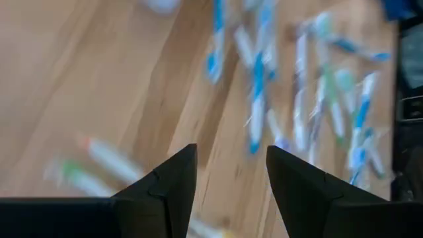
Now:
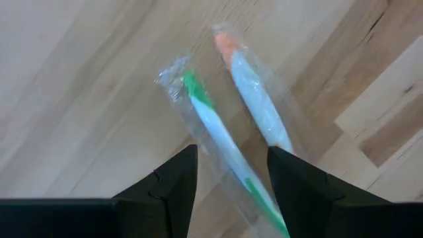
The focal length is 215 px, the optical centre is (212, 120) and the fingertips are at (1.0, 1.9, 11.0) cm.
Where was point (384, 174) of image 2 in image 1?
[210, 175]
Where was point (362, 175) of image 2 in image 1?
[199, 179]
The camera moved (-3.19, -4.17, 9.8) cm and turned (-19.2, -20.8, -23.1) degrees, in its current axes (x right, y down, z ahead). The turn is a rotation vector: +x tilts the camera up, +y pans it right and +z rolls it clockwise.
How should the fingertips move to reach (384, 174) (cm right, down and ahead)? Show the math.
Match in image 1: (210, 175)
Lens distortion: small
With the camera's turn undone = (210, 175) rotated by (19.2, 20.8, 23.1) degrees = (281, 115)
Shift in x = 281 - 384 = -103 px
Pixels from centre = 281 - 212 = 69 px
Depth = (focal length × move right - pixels from centre × move ahead) / shift = (215 × (-3.19) - 69 × 9.8) / (-103) = (-685.85 - 676.2) / (-103) = -1362.05 / (-103) = 13.2 cm
Right of the camera ≈ 10.7 cm
Down from the camera ≈ 3.4 cm
Offset = (right, down, depth) - fingertips = (10.7, 3.4, 13.2) - (1.0, 1.9, 11.0) = (9.7, 1.5, 2.2) cm
Would closing now pinch that exact spot? no
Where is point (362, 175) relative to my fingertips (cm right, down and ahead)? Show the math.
Match in image 1: (199, 179)
Lens distortion: small
With the camera's turn undone = (199, 179) rotated by (19.2, 20.8, 23.1) degrees = (269, 113)
Shift in x = 269 - 362 = -93 px
Pixels from centre = 269 - 212 = 57 px
Depth = (focal length × move right - pixels from centre × move ahead) / shift = (215 × (-3.19) - 57 × 9.8) / (-93) = (-685.85 - 558.6) / (-93) = -1244.45 / (-93) = 13.4 cm
Right of the camera = (x - centre x) × depth / focal length = (362 - 212) × 13.4 / 215 = 9.3 cm
Down from the camera = (y - centre y) × depth / focal length = (175 - 120) × 13.4 / 215 = 3.4 cm
Offset = (right, down, depth) - fingertips = (9.3, 3.4, 13.4) - (1.0, 1.9, 11.0) = (8.3, 1.5, 2.4) cm
Would closing now pinch that exact spot? no
